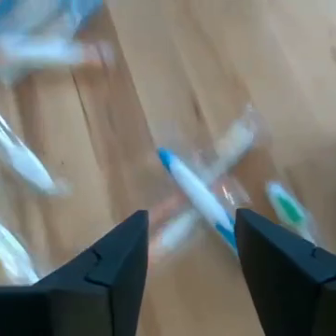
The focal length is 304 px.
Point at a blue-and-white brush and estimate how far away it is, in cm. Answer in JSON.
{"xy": [196, 198], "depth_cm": 20.8}
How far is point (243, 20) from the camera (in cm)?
27.0
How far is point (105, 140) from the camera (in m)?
0.22
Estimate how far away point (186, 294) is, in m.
0.20
